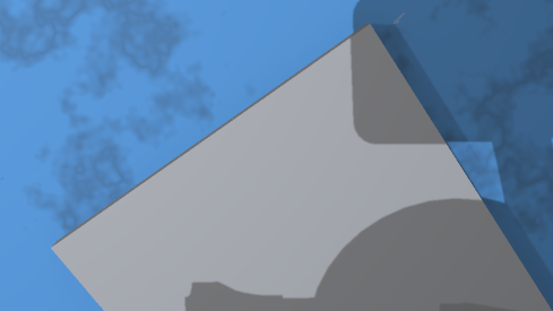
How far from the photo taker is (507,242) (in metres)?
0.173

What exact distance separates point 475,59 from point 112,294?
4.80 inches

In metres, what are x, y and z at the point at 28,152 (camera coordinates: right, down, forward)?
(-0.069, -0.001, 0.167)

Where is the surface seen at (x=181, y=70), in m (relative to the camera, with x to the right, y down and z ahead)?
(-0.026, -0.023, 0.164)

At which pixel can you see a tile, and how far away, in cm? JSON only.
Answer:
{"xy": [313, 241], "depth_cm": 17.0}

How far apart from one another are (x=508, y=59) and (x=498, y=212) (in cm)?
4.4

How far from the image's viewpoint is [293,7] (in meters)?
0.162

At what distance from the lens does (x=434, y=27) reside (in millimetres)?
164

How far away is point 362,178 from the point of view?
167 mm

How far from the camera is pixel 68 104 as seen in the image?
16.5 cm

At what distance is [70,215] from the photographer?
17.2 cm

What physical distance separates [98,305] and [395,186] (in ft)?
0.309

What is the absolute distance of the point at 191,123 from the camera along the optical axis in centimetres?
16.7

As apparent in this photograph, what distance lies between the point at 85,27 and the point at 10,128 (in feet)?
0.116

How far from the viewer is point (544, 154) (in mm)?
174
